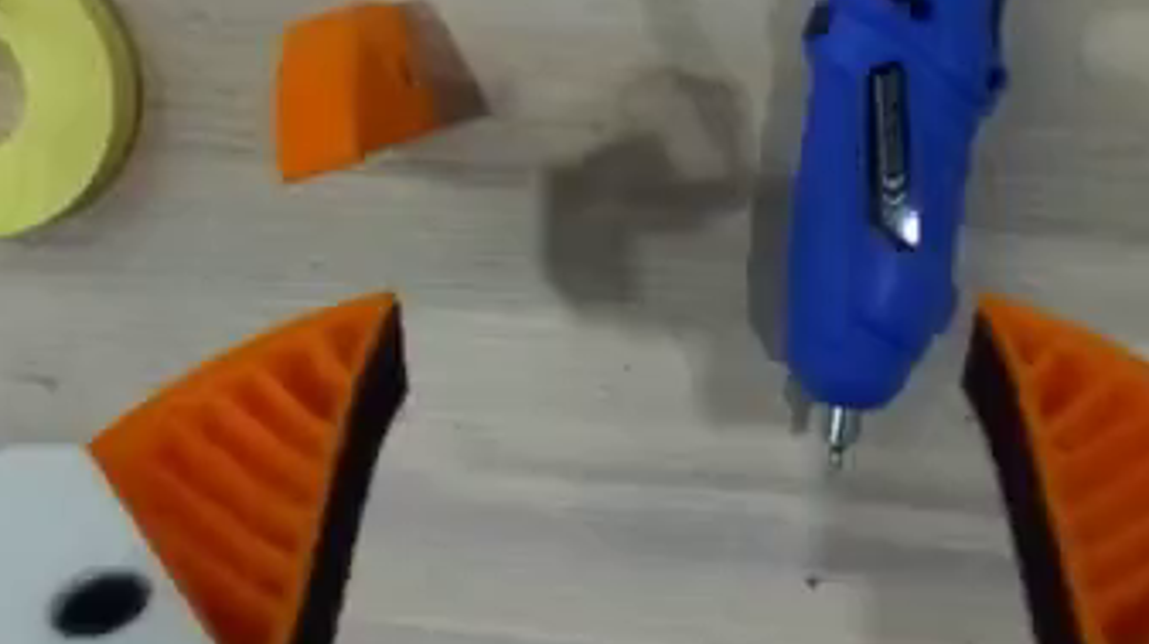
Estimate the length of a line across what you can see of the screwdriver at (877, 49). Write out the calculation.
Real size ≈ 5.4 cm
Opposite edges: (802, 41), (1002, 63)
Size in the image = √((1002 - 802)² + (63 - 41)²) = 201 px
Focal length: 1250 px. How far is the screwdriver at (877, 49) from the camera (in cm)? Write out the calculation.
Distance from the camera = focal length · real size / size in the image = 1250 · 5.4 / 201 = 33.6 cm
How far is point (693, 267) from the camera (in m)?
0.38
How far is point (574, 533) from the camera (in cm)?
40.1
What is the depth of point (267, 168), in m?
0.38
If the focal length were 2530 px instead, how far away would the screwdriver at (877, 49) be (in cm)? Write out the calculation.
Distance from the camera = focal length · real size / size in the image = 2530 · 5.4 / 201 = 68.0 cm
